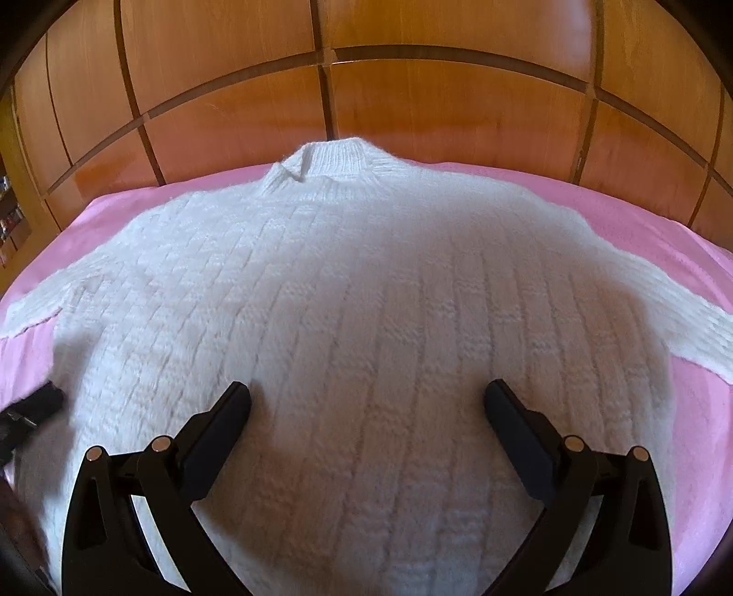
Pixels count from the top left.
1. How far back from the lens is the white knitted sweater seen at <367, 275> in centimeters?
Approx. 14 cm.
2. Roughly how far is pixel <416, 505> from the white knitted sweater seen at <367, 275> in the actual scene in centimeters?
Approx. 11 cm.
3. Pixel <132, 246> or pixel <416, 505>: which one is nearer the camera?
Pixel <416, 505>.
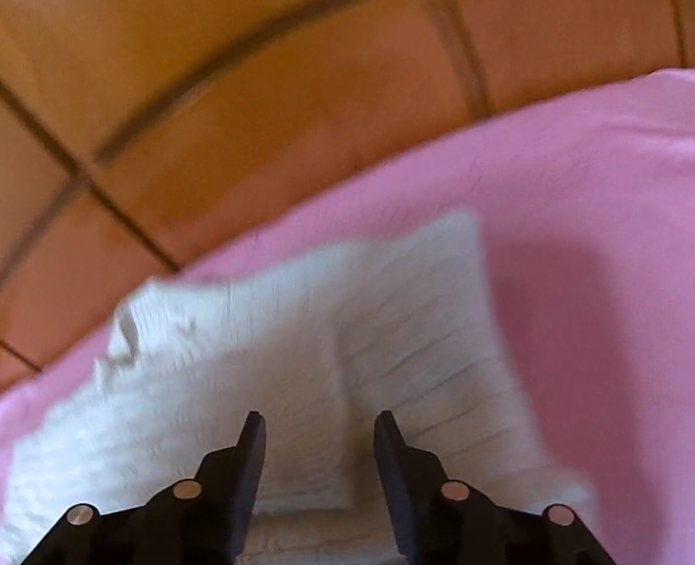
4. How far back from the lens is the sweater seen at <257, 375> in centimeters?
Approx. 18 cm.
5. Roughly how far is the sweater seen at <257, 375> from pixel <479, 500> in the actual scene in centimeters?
Approx. 13 cm.
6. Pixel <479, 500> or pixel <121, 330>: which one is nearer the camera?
Pixel <479, 500>.
